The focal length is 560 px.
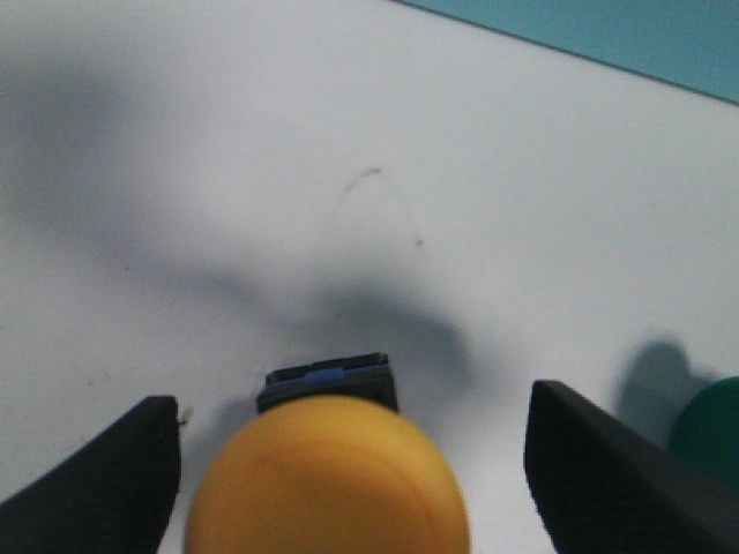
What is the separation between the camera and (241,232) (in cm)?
15.6

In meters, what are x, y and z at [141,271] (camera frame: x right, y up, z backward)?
(-0.062, -0.006, -0.154)

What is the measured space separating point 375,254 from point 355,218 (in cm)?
1.2

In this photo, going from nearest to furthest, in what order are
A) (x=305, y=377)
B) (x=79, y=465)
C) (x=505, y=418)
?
(x=79, y=465), (x=305, y=377), (x=505, y=418)

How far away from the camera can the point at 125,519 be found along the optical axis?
0.271 feet

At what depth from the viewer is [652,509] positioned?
0.070 m

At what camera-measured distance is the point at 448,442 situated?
6.03 inches

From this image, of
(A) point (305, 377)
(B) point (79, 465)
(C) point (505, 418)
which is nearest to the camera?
(B) point (79, 465)

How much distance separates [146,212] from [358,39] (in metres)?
0.076

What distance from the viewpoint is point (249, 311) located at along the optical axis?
0.154 m

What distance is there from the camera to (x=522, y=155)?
0.525 ft

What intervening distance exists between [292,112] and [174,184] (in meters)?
0.038

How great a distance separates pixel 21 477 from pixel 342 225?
0.350 ft

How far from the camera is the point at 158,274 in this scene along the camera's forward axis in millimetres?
154

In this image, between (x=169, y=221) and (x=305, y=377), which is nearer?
(x=305, y=377)

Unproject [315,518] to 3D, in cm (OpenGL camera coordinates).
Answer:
(-0.7, -3.7, -7.9)

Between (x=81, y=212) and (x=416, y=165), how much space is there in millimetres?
93

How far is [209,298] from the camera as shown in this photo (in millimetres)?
154

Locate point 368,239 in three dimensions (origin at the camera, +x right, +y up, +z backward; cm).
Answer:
(0.0, 0.3, -15.7)

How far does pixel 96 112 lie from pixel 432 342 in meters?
0.112

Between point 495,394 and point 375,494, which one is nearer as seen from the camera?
point 375,494

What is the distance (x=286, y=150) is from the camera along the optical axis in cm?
15.8

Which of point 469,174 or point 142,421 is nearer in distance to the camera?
point 142,421
